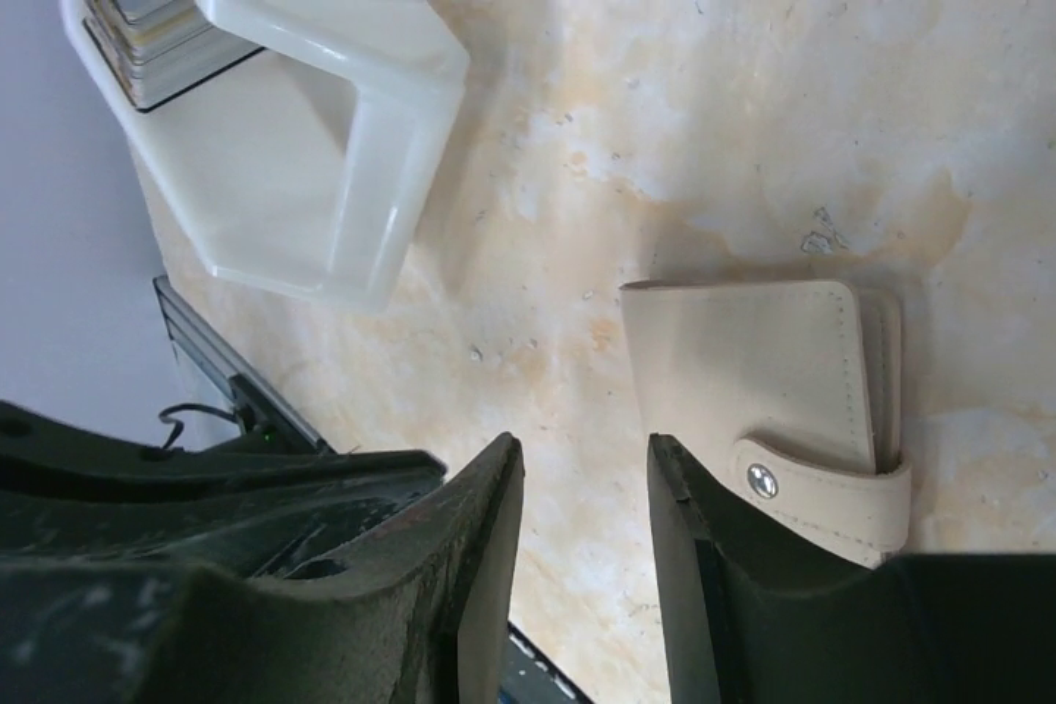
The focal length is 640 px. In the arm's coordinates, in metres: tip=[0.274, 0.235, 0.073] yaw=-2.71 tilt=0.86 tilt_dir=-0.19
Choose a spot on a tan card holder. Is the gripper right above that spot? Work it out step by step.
Tan card holder: at (766, 360)
Going straight down, the gripper lands at: (704, 380)
Gap right in the picture ≈ 0.019 m
Gap up in the picture ≈ 0.013 m
Picture right, in the arm's axes = (cos(yaw), sin(yaw)) = (cos(-2.71), sin(-2.71)) = (-0.908, -0.418)
Picture up, in the arm's axes = (-sin(yaw), cos(yaw)) = (0.418, -0.908)
Move = gap right × picture right + gap up × picture up = 0.019 × (-0.908, -0.418) + 0.013 × (0.418, -0.908) = (-0.012, -0.020) m
New position = tip + move = (0.274, 0.235) + (-0.012, -0.020) = (0.262, 0.215) m
Distance to move = √((-0.012)² + (-0.020)²) = 0.023 m
Lined up (within 0.02 m)? 0.023 ≥ 0.02, so no
